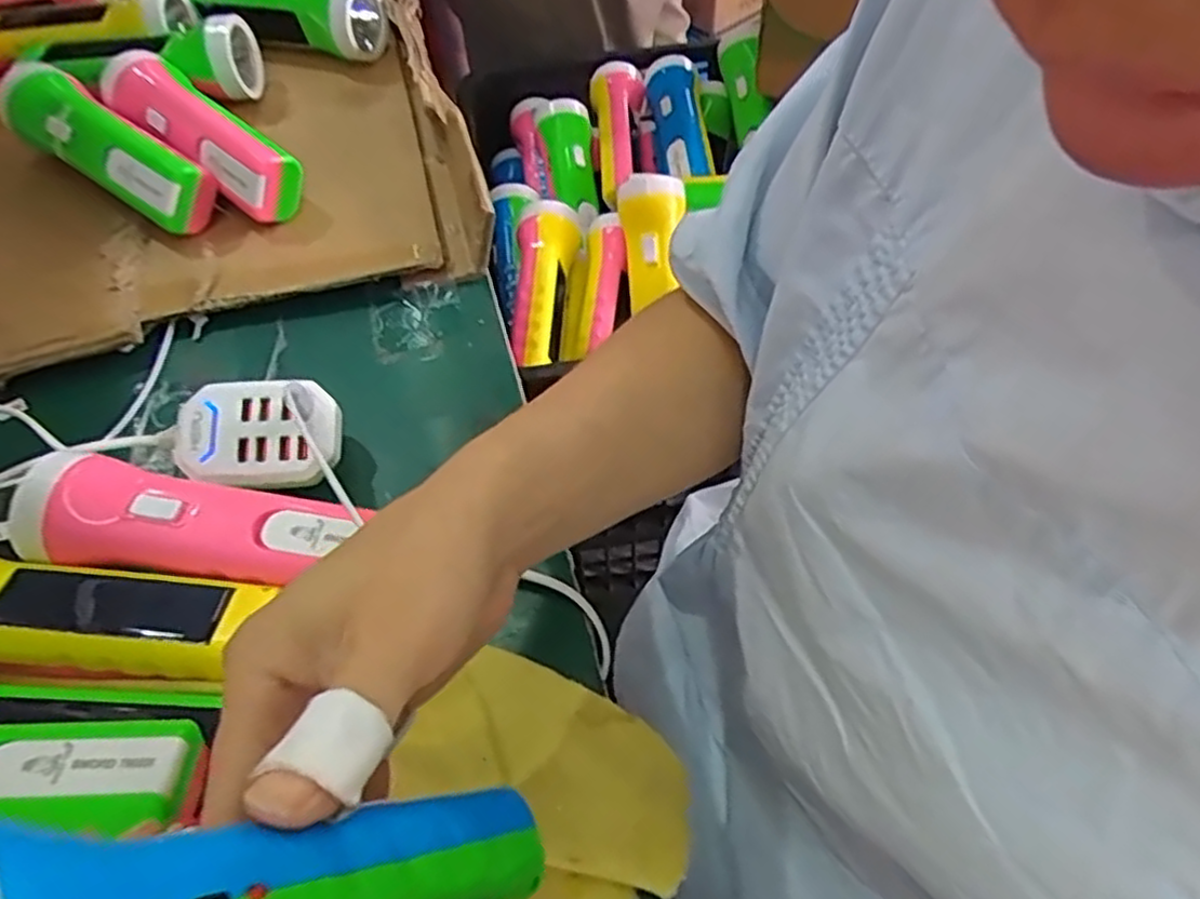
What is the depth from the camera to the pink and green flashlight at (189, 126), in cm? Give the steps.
Opposite edges: (108, 62), (298, 207)
Physical size across the line of sight ~ 15.6 cm
Apparent size = sqrt((298 - 108)**2 + (207 - 62)**2) = 239 px
Focal length ~ 780 px
Depth = focal length * physical size / apparent size = 780 * 15.6 / 239 = 50.9 cm
